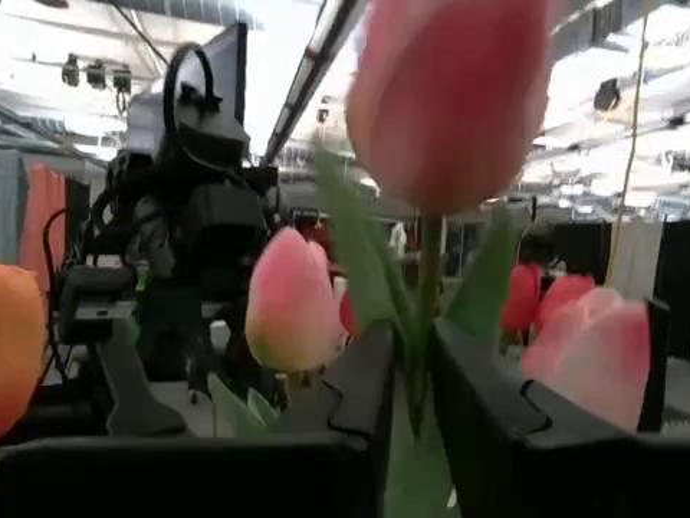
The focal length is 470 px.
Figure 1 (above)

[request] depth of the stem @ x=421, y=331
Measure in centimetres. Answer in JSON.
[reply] {"answer_cm": 10.3}
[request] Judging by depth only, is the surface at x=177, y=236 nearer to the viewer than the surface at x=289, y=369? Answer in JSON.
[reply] {"answer": false}
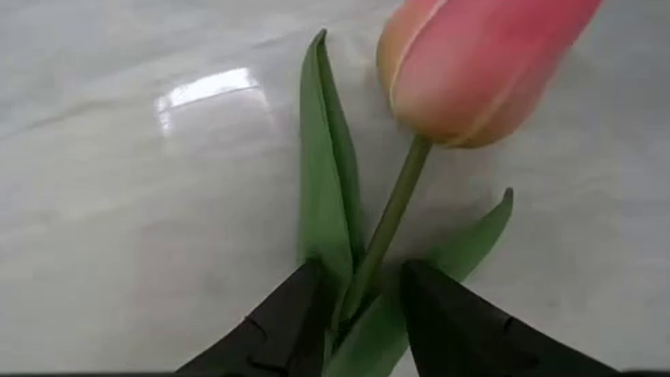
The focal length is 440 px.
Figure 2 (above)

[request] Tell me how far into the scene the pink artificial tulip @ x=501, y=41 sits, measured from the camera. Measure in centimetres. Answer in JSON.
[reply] {"answer_cm": 8.7}
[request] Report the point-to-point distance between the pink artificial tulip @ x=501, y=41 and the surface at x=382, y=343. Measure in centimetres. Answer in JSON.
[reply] {"answer_cm": 7.3}
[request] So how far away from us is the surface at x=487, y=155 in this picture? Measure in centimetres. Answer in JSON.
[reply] {"answer_cm": 11.3}
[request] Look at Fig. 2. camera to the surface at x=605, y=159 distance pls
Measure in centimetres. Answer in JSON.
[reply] {"answer_cm": 11.3}
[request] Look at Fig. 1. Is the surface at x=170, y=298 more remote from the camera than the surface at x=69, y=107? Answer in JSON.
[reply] {"answer": false}
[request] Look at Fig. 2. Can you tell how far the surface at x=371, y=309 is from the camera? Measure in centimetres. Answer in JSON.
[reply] {"answer_cm": 10.7}
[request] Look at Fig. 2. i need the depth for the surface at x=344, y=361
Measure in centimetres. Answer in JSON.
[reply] {"answer_cm": 10.6}
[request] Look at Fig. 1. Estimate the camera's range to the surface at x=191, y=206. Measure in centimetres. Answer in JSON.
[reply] {"answer_cm": 34.8}
